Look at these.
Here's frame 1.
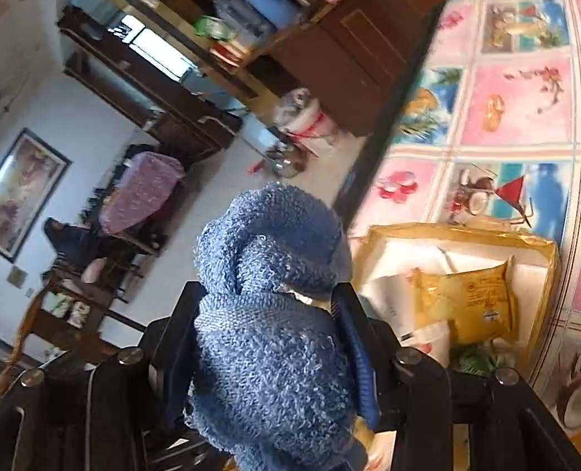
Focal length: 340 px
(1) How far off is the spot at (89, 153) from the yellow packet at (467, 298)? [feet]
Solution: 17.1
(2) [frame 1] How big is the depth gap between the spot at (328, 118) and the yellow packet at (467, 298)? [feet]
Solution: 5.5
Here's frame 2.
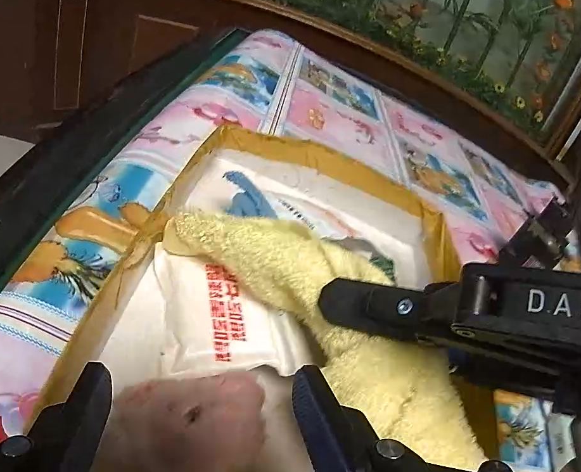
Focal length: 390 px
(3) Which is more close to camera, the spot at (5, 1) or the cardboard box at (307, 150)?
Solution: cardboard box at (307, 150)
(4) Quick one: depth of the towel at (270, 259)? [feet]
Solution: 0.6
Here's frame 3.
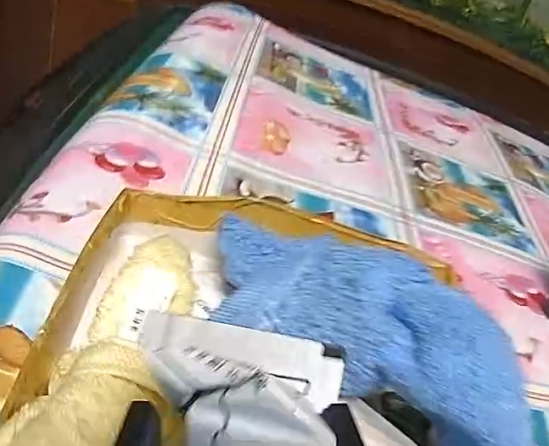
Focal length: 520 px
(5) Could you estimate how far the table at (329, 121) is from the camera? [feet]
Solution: 1.6
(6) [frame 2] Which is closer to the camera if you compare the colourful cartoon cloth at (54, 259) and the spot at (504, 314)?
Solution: spot at (504, 314)
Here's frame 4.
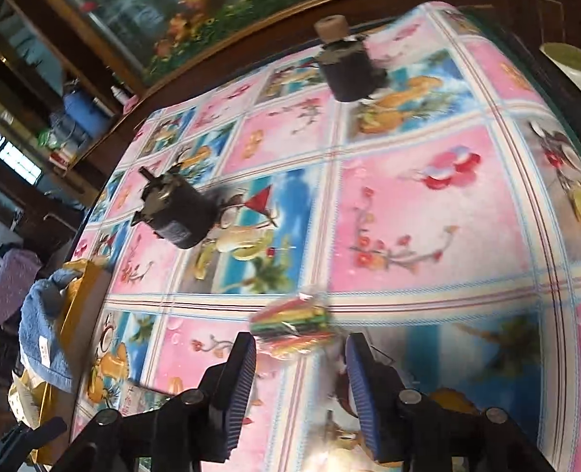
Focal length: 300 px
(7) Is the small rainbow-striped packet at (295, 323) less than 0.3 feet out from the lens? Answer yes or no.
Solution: no
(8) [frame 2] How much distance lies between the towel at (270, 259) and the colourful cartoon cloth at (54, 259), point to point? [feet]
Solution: 0.4
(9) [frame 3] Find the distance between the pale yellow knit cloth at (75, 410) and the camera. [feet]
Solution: 0.4
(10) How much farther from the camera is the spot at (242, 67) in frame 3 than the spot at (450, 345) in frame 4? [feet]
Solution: 1.2
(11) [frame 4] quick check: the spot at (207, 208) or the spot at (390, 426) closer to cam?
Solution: spot at (390, 426)
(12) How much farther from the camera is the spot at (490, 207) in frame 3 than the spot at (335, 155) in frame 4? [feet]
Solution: 0.6
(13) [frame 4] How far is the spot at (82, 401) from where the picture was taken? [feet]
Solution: 0.9
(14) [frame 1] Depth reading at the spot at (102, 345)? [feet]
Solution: 4.1
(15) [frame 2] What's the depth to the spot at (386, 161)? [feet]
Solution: 1.4
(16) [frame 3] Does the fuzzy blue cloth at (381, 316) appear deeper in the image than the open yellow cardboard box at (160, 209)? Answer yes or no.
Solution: no
